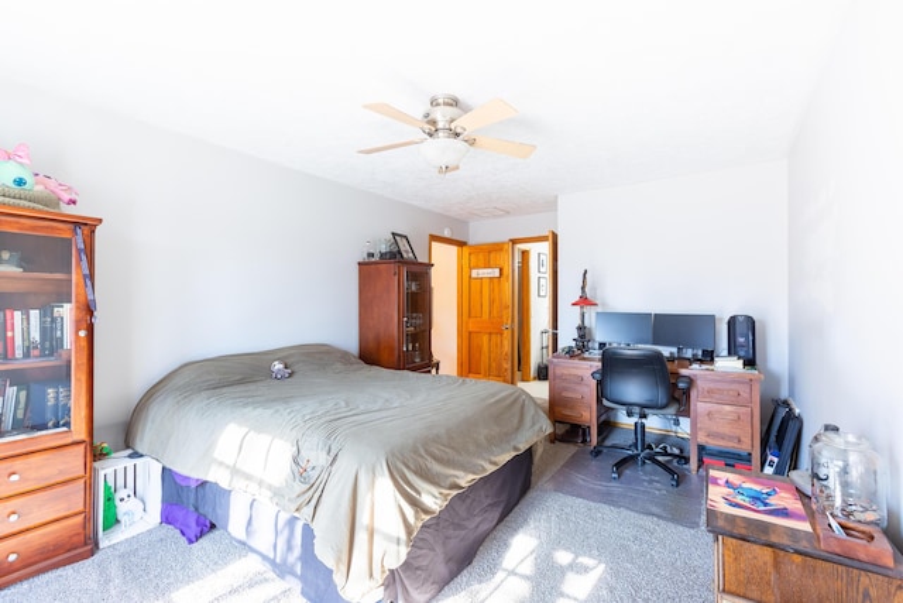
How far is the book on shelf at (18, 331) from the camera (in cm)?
192.5
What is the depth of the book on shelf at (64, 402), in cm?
200.6
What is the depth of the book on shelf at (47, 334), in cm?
199.5
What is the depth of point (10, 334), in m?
1.900
